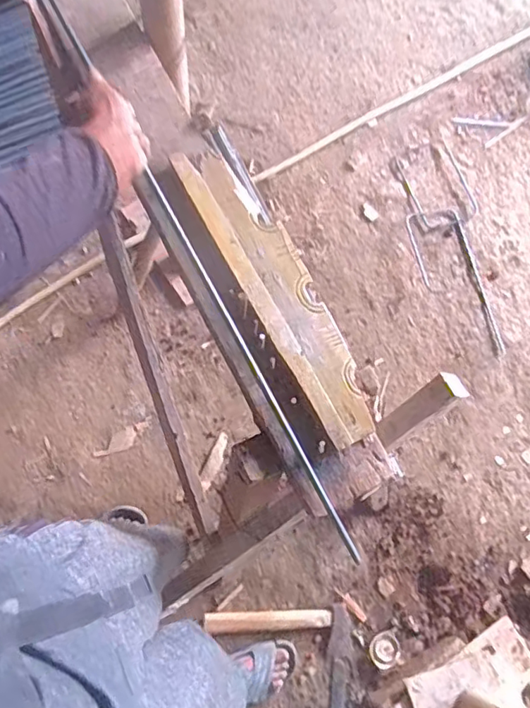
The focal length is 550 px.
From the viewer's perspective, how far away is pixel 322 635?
135.8 centimetres

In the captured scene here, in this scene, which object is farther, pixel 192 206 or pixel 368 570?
pixel 368 570

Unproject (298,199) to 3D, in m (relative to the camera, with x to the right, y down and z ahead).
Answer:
(0.101, -0.464, 1.707)

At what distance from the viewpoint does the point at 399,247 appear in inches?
64.91

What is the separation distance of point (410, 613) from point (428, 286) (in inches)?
34.60

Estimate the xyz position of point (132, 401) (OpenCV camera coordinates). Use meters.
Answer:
(-0.361, 0.131, 1.509)

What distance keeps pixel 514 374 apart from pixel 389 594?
687 mm

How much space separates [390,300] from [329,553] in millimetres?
720

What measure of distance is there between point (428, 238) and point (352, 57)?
0.674 metres

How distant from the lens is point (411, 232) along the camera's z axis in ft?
5.440

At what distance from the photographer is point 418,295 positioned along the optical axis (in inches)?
62.13

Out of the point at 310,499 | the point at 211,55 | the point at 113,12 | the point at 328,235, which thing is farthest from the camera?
the point at 211,55

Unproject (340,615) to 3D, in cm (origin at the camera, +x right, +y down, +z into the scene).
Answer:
(19.2, 66.4, 136.2)

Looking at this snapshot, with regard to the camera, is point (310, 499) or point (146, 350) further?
point (146, 350)

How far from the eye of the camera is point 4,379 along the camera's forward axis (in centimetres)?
157.7

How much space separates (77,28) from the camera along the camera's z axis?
943 mm

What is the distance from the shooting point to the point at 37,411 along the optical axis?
153.5 centimetres

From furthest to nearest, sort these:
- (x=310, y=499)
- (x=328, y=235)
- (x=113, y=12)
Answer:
(x=328, y=235), (x=113, y=12), (x=310, y=499)

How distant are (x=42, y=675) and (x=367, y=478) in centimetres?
40.8

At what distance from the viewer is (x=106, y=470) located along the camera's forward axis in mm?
1462

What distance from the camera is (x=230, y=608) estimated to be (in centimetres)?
134.4

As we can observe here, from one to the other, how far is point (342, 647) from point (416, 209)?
1.246m
